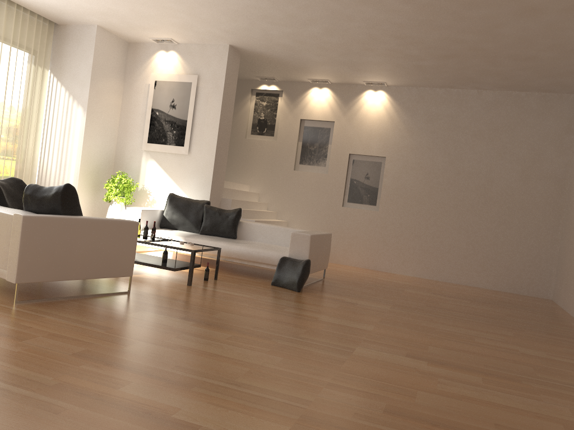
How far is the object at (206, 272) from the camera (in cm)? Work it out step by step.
Opposite edges: (208, 262), (205, 281)
True size: about 24.0 cm
Size in pixels = sqrt((208 - 205)^2 + (281 - 262)^2) = 19 px
Focal length: about 500 px
Distance from the camera = focal length * true size / size in pixels = 500 * 24.0 / 19 = 631.6 cm
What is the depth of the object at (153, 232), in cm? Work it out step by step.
Opposite edges: (154, 221), (152, 240)
True size: about 25.4 cm
Size in pixels = sqrt((154 - 152)^2 + (240 - 221)^2) = 19 px
Distance from the camera = focal length * true size / size in pixels = 500 * 25.4 / 19 = 668.4 cm
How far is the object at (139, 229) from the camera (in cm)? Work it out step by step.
Opposite edges: (140, 218), (138, 238)
True size: about 25.1 cm
Size in pixels = sqrt((140 - 138)^2 + (238 - 218)^2) = 20 px
Distance from the camera = focal length * true size / size in pixels = 500 * 25.1 / 20 = 627.5 cm
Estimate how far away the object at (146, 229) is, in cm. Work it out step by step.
Opposite edges: (147, 220), (145, 239)
True size: about 24.6 cm
Size in pixels = sqrt((147 - 145)^2 + (239 - 220)^2) = 19 px
Distance from the camera = focal length * true size / size in pixels = 500 * 24.6 / 19 = 647.4 cm
